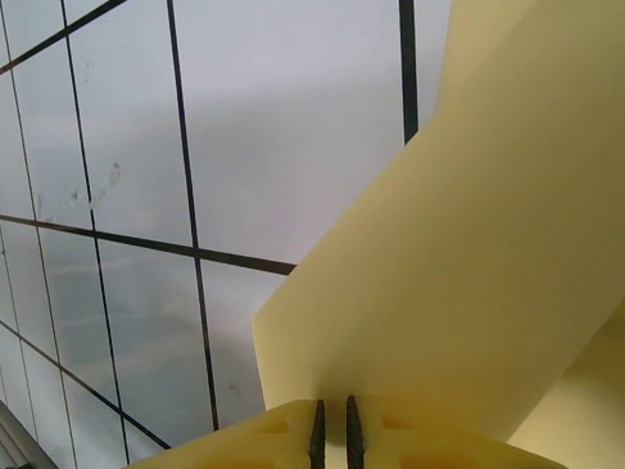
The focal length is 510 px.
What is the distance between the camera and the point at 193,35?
0.561 feet

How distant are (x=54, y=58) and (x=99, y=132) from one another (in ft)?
0.200

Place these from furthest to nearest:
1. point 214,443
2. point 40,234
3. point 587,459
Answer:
point 40,234
point 587,459
point 214,443

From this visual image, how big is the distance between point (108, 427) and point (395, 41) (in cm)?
28.2

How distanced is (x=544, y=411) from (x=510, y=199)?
5.1 cm

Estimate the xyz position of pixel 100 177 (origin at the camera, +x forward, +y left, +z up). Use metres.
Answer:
(0.247, 0.102, 0.027)

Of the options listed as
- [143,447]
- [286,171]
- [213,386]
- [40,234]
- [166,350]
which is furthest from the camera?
[40,234]

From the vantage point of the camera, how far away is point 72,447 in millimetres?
367

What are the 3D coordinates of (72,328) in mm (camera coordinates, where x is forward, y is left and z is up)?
(318, 149, -58)

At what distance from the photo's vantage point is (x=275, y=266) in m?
0.159

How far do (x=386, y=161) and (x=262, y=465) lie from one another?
76 mm

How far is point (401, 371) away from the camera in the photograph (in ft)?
0.293

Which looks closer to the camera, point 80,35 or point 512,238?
point 512,238

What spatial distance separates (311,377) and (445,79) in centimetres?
6.7

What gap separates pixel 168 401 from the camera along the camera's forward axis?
23.4cm

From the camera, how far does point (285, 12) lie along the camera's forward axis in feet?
0.452

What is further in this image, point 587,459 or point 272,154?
point 272,154

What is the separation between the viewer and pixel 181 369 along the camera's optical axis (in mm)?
219

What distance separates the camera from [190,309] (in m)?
0.204

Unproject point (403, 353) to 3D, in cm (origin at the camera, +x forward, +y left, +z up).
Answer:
(8.9, -1.6, -2.1)

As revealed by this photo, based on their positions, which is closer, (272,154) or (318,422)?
(318,422)

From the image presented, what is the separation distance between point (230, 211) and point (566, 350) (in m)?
0.118

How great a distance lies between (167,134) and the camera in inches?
7.62
